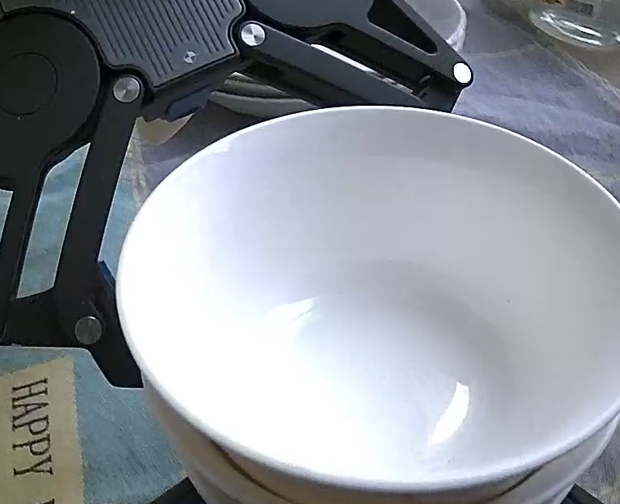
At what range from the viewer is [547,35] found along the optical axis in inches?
16.97

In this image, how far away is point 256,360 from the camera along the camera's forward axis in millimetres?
142

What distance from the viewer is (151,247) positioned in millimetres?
118

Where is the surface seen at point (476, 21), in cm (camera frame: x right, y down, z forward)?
(12.4, -18.3, 44.1)

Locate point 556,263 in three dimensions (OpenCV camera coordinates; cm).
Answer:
(5.6, 0.2, 13.2)

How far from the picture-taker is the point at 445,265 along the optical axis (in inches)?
6.04

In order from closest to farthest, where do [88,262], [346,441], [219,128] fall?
1. [346,441]
2. [88,262]
3. [219,128]

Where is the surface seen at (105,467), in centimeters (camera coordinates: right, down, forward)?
(-7.6, 7.5, 20.3)

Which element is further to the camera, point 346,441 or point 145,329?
point 346,441

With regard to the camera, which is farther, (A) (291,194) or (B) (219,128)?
(B) (219,128)

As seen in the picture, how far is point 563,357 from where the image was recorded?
4.78 inches

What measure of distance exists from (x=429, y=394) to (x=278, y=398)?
3.5cm

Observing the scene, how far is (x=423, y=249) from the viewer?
0.509ft

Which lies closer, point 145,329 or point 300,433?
point 145,329

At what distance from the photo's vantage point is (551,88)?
1.195 feet

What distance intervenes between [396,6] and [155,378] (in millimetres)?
144

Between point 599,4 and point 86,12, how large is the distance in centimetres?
38.7

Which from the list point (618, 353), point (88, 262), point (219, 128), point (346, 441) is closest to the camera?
point (618, 353)

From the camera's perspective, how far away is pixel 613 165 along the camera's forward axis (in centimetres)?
31.0

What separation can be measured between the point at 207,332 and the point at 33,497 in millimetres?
122

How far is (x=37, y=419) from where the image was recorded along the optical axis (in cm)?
21.8

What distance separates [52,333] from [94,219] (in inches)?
1.23

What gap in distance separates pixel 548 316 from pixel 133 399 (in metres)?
0.159
